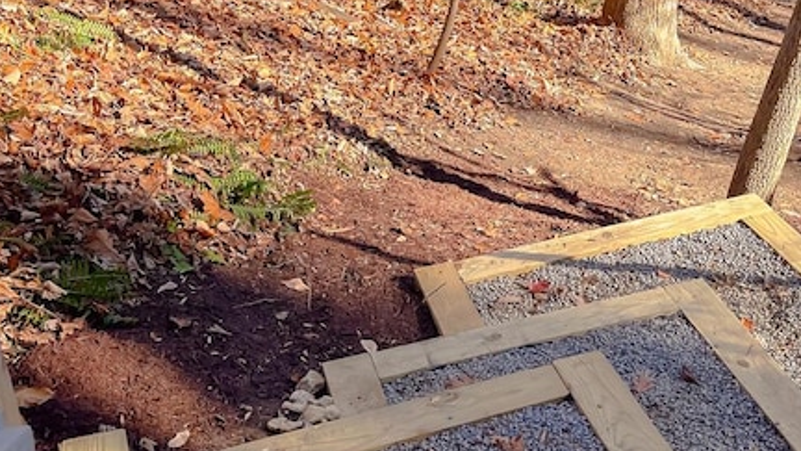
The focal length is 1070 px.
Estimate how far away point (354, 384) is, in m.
3.623
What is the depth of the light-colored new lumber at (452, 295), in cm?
430.1
